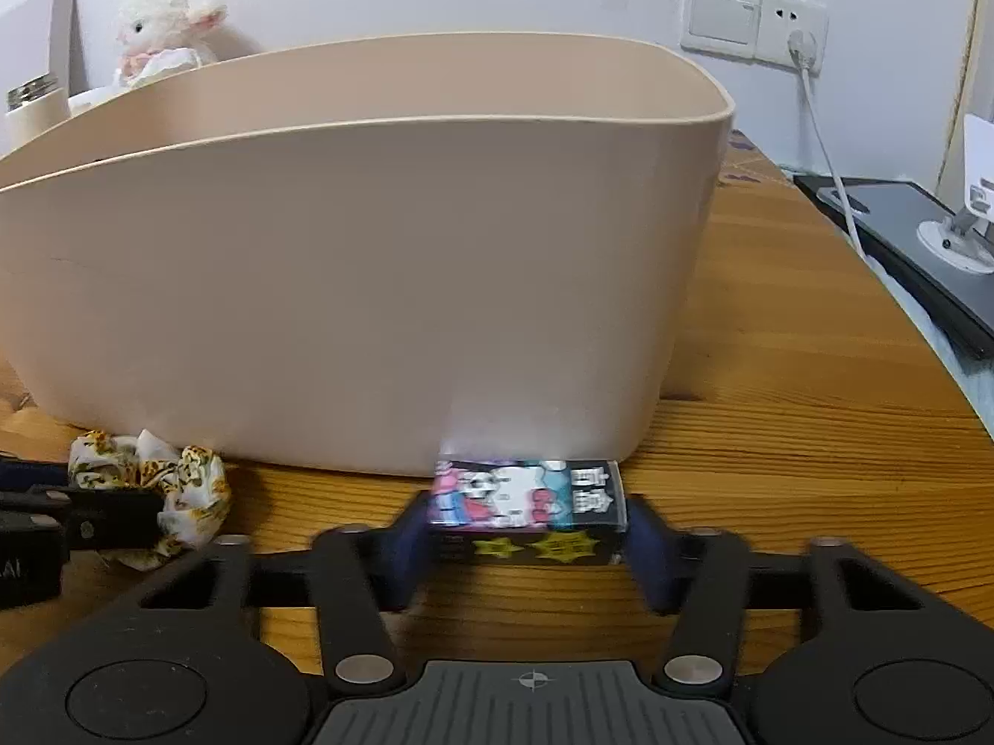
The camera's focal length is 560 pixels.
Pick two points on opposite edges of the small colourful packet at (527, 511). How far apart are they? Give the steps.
True size: about 2.8 cm
Opposite edges: (527, 564), (528, 460)
Apparent size = sqrt((528 - 527)^2 + (564 - 460)^2) = 104 px
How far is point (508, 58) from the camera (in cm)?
25.0
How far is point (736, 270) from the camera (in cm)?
29.6
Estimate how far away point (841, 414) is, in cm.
20.7
